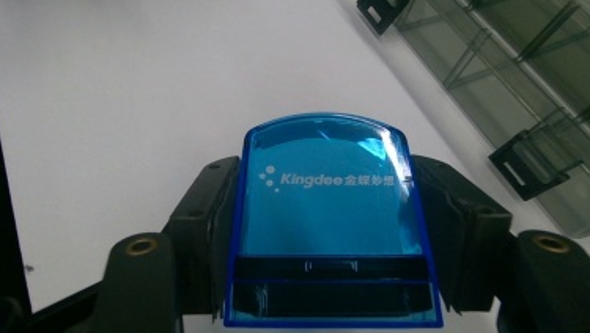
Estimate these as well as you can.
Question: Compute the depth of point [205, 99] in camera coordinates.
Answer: About 173 millimetres.

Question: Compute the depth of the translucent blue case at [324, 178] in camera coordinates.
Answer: About 89 millimetres.

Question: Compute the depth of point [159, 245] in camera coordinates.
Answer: About 65 millimetres.

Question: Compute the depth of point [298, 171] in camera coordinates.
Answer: About 90 millimetres.

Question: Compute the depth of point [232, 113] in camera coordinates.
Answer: About 171 millimetres.

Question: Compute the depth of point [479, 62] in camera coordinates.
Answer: About 162 millimetres.

